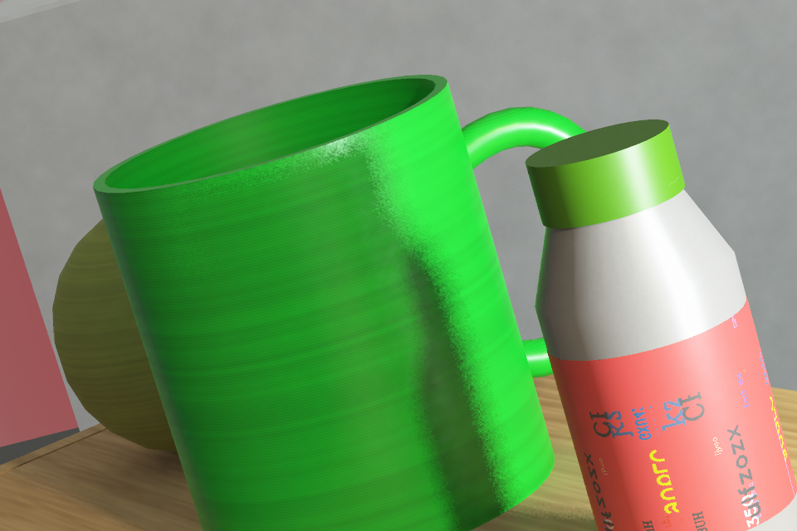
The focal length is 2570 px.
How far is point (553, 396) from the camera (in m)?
0.703
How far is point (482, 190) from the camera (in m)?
1.958
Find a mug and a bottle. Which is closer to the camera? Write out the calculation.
Mug: pixel (335, 311), depth ≈ 59.6 cm
Bottle: pixel (653, 343), depth ≈ 50.7 cm
Comparison: 50.7 < 59.6
Closer: bottle
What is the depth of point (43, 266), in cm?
200.7
